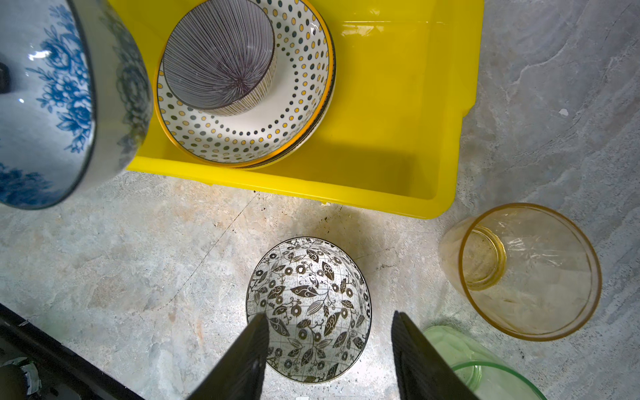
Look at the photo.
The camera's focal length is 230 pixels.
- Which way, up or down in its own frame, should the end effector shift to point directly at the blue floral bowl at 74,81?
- Up.
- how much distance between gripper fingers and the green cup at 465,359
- 123 mm.
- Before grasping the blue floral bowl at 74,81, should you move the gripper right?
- No.
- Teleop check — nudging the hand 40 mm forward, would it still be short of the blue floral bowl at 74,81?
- Yes.
